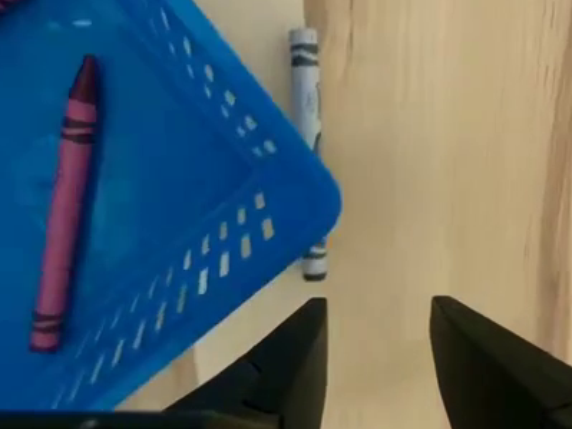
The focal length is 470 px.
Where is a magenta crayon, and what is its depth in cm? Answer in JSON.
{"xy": [78, 135], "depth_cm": 13.3}
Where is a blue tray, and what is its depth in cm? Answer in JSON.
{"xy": [215, 201], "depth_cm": 14.8}
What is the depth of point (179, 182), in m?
0.14
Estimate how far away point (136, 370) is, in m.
0.11
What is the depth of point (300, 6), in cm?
14.0
